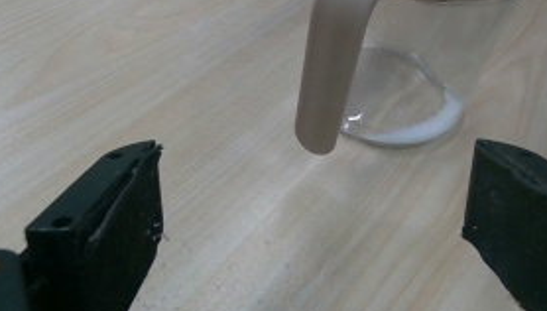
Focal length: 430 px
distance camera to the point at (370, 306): 151 millimetres
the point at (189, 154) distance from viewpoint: 192 millimetres
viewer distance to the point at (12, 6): 259 millimetres
